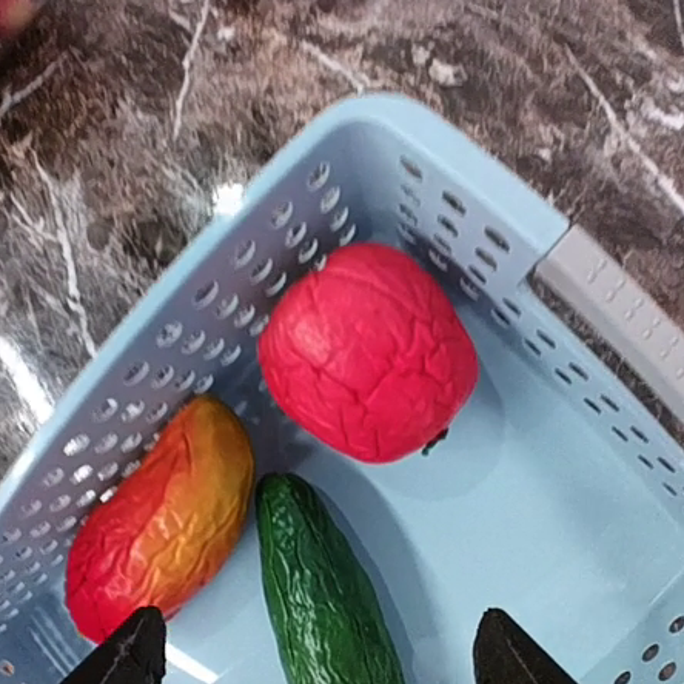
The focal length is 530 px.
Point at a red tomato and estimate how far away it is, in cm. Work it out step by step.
Location: (368, 355)
Edges: (297, 283), (444, 430)
Size in pixels = sqrt((444 - 297)^2 + (430 - 283)^2) = 208 px
Physical size ≈ 5.9 cm
Distance = focal length * physical size / size in pixels = 530 * 5.9 / 208 = 15.0 cm
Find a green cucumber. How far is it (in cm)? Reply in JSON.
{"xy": [341, 663], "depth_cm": 16.1}
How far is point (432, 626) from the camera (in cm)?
18.8
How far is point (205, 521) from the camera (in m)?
0.167
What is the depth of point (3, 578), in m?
0.166
